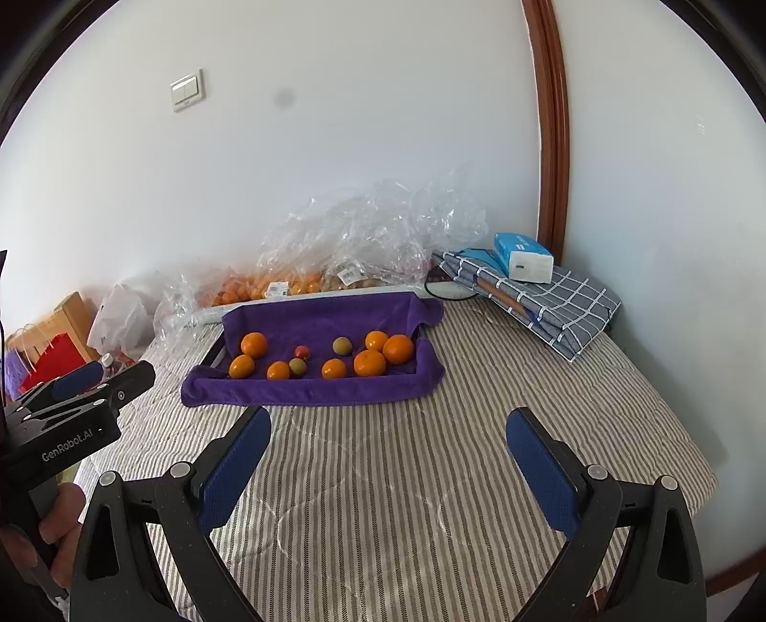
1. Q: distance between the purple towel-lined tray at pixel x=312, y=322 and the oval fruit at pixel x=400, y=348 in millimeters? Digits only.
194
2. Looking at this photo, what's the depth of the purple towel-lined tray in millimeters? Digits only.
497
3. Let me know the depth of the oval fruit at pixel x=400, y=348. [millimeters] Digits only.
375
4. Grasp planning: width of the oval fruit at pixel x=400, y=348 in millimeters? Digits only.
40
